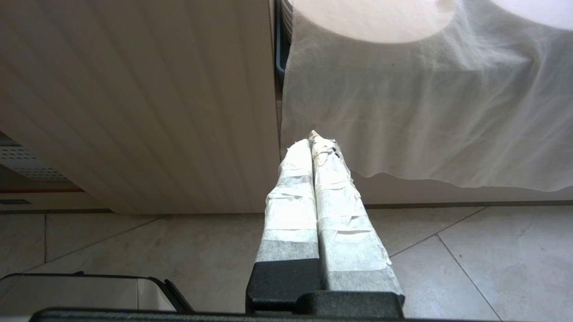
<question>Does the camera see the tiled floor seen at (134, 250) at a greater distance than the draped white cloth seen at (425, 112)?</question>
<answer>Yes.</answer>
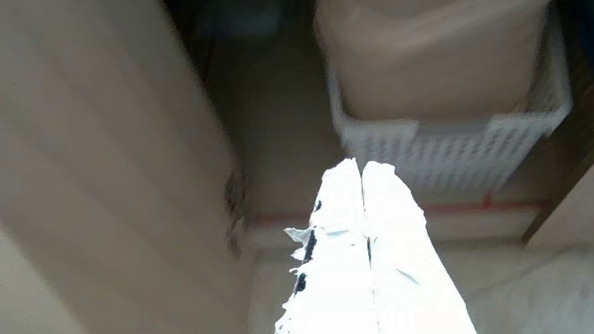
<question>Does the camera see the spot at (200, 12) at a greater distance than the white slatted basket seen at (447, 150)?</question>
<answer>Yes.</answer>
